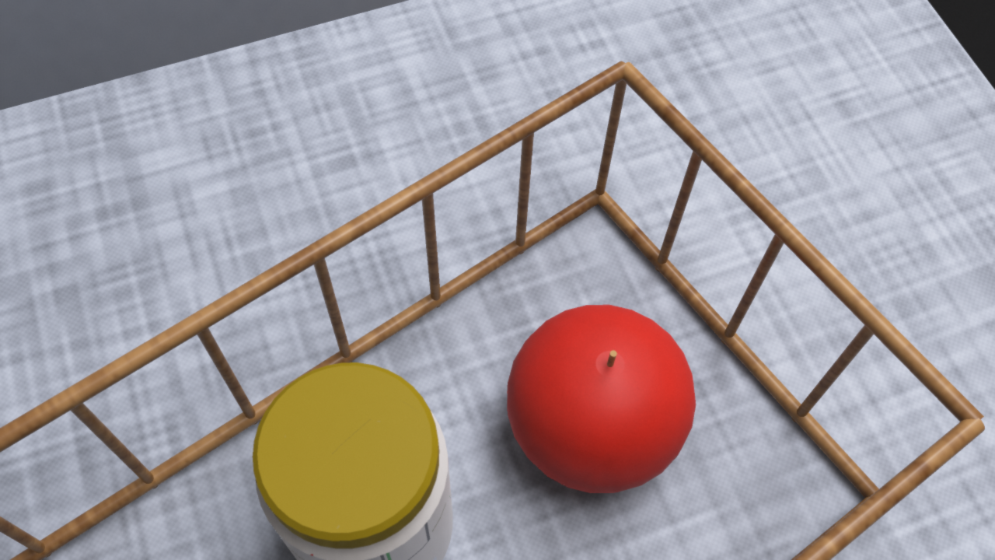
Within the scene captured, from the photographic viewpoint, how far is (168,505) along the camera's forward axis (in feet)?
1.396

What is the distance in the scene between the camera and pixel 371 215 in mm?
373

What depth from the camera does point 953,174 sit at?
0.510 meters

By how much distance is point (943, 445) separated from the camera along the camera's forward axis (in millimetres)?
335

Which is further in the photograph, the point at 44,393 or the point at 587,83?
the point at 44,393

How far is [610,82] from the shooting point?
1.331ft

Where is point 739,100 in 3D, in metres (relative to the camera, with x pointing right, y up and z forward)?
(0.127, 0.094, 0.530)

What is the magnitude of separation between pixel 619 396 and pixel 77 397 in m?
0.191

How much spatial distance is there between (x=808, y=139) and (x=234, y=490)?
0.329 meters

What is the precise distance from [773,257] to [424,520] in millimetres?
168

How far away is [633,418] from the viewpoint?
0.377 m

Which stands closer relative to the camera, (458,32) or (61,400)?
(61,400)

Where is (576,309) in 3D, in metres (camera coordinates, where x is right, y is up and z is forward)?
(0.032, -0.012, 0.409)

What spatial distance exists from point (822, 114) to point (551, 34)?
0.150m

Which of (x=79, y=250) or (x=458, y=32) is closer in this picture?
(x=79, y=250)

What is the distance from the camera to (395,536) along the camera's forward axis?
0.334m

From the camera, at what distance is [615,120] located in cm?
43.8
